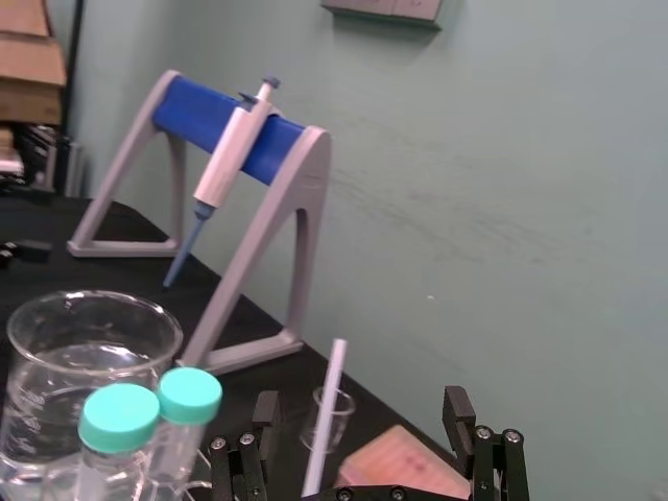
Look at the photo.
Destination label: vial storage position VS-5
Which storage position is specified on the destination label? The specified storage position is VS-5.
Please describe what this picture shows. The picture shows a dark laboratory bench with a pipette hanging on a blue and grey stand, a glass beaker, clear bottles with teal caps, and a small glass container with a white stick, with black gripper fingers in the foreground.
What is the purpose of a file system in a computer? A file system organises how data is stored on and retrieved from a storage device.
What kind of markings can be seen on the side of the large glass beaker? White printed markings
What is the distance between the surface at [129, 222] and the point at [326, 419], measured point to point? 64.3 centimeters
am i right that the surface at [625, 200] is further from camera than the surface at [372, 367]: No
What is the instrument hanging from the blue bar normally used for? It is normally used for measuring and transferring small volumes of liquid.
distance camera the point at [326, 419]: 22.0 centimeters
